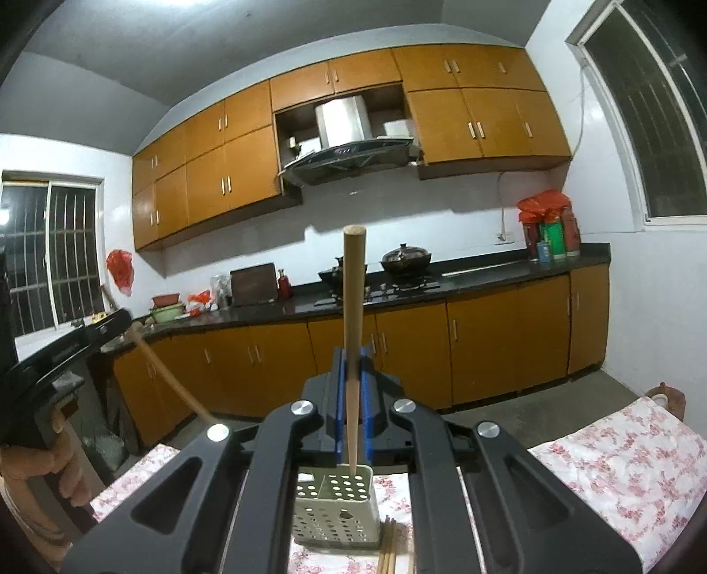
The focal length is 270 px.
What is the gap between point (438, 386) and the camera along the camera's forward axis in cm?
141.2

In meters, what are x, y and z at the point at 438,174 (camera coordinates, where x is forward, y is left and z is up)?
(1.684, -0.592, 0.782)

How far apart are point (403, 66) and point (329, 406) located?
2030 millimetres

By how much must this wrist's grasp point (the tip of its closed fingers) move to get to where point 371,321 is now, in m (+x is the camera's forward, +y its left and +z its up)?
(1.291, -0.102, -0.138)

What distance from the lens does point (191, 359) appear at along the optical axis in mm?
1672

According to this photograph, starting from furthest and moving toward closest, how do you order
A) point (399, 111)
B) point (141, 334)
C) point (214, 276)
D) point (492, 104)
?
point (214, 276), point (399, 111), point (141, 334), point (492, 104)

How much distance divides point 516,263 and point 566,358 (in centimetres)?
74.0

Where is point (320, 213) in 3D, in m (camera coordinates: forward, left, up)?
(1.968, 0.233, 0.553)

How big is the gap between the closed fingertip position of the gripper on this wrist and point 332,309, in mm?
1315

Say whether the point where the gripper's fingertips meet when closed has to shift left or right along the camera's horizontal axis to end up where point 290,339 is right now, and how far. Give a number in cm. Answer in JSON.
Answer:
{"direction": "left", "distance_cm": 34.8}

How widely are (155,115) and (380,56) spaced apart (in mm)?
2027

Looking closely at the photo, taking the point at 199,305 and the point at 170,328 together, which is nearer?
the point at 170,328

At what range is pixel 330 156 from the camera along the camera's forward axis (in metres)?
1.465

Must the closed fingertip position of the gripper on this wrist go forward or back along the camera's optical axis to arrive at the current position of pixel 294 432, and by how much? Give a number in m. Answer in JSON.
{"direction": "back", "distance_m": 0.062}

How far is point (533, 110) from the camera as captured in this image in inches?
49.20

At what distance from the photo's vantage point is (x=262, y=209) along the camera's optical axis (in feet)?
6.084

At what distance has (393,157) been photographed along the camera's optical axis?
5.295 ft

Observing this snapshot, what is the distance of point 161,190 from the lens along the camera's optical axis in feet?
5.810

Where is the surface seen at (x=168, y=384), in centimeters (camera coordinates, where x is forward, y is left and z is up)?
(155.2, 133.0, -69.9)

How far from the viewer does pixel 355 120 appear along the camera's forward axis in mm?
1532

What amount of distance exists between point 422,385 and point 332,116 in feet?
5.827

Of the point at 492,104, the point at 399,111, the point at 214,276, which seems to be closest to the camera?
the point at 492,104

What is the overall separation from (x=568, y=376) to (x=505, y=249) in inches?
40.86

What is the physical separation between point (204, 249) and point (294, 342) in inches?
54.44

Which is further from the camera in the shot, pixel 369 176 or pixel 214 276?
pixel 214 276

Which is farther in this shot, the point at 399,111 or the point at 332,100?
the point at 399,111

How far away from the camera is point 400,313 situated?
4.558 feet
